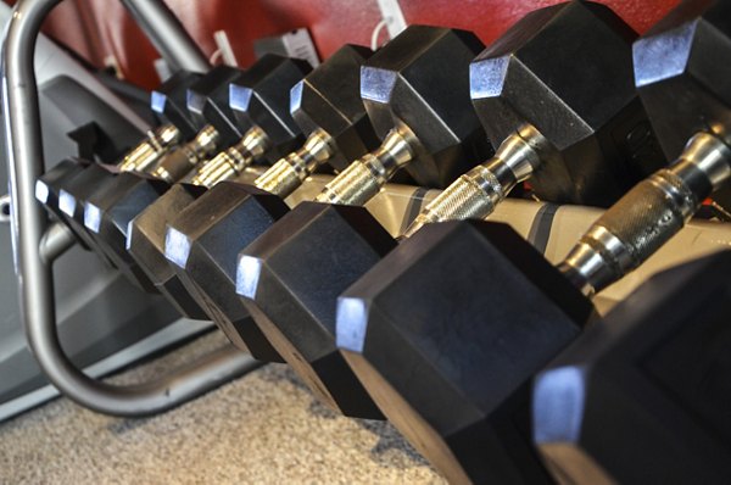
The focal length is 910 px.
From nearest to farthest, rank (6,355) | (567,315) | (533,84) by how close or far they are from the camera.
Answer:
(567,315) → (533,84) → (6,355)

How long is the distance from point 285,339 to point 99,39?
1.64 m

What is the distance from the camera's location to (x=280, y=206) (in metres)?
0.65

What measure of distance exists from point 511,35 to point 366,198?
0.18 meters

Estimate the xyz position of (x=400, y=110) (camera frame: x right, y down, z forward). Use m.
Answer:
(0.03, -0.10, 0.67)

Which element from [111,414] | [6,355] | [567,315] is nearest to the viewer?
[567,315]

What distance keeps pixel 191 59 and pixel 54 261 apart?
13.3 inches

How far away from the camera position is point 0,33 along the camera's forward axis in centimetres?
135

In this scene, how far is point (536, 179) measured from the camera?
0.60 metres

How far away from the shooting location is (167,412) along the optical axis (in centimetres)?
111

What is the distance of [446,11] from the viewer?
959 millimetres

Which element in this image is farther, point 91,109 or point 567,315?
point 91,109

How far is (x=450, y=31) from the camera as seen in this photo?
677 mm

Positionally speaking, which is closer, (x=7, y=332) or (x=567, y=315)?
(x=567, y=315)

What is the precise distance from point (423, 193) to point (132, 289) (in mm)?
751

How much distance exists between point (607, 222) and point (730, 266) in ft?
0.35

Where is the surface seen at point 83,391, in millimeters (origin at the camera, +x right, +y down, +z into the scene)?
(-343, 181, 1112)

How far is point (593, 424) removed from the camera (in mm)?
302

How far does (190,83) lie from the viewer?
120 centimetres

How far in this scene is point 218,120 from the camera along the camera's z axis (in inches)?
42.4

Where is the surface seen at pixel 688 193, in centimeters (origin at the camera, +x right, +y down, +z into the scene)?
(15, -2, 43)

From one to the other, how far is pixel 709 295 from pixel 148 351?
3.74 ft

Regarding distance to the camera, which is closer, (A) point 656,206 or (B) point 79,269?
(A) point 656,206
